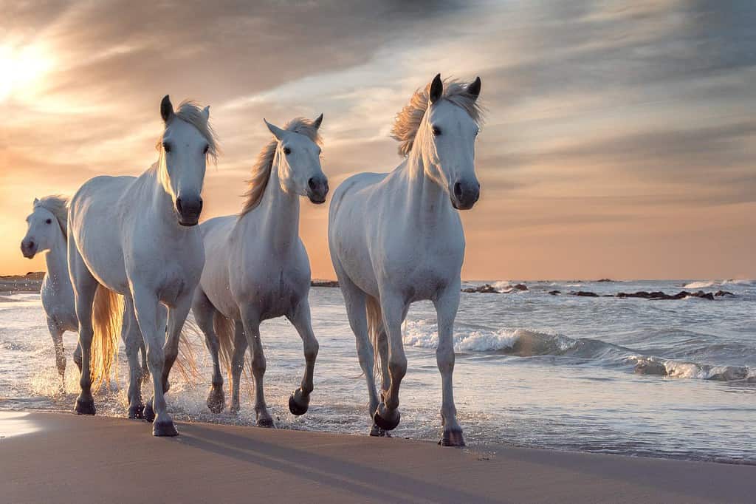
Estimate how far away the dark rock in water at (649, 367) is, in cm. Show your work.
Opposite edges: (634, 368), (666, 370)
Physical size ≈ 39.0 cm
Size in the image = √((666 − 634)² + (370 − 368)²) = 32 px
Focal length ≈ 790 px
Depth = focal length × physical size / size in the image = 790 × 39.0 / 32 = 962.8 cm
